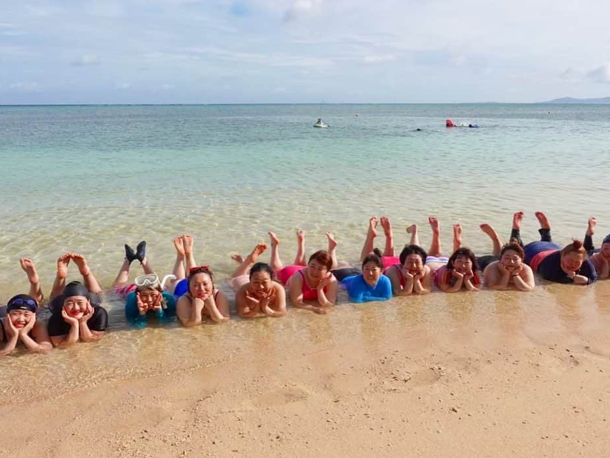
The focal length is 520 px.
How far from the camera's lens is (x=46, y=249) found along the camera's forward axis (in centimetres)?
820

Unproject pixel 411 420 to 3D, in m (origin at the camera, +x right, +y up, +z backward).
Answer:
(0.73, -1.31, -3.54)

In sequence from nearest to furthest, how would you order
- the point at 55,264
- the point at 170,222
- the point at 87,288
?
1. the point at 87,288
2. the point at 55,264
3. the point at 170,222

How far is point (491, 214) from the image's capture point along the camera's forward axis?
10.4 m

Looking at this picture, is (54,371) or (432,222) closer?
(54,371)

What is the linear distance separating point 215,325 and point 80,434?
6.78ft

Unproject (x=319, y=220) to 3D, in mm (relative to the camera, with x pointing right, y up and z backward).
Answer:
(276, 157, -9888)

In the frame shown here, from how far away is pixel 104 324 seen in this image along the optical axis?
17.5 ft

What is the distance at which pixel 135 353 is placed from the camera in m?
4.83

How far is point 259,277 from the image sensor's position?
18.4ft

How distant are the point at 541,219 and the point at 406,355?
464 cm

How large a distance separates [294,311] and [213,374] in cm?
166

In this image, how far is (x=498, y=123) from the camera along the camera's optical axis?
53.5 metres

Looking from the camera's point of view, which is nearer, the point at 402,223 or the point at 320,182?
the point at 402,223

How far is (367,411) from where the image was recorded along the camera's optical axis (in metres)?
3.68

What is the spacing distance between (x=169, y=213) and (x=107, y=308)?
4541 millimetres

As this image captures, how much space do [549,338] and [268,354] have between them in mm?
2675

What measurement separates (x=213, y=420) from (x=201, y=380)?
69 cm

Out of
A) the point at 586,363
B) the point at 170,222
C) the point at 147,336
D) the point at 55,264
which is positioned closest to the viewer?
the point at 586,363

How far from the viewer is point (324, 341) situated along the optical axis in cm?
501

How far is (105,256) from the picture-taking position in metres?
7.95

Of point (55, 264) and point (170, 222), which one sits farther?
point (170, 222)

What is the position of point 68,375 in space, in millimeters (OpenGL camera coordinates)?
(-2006, -1242, -4422)
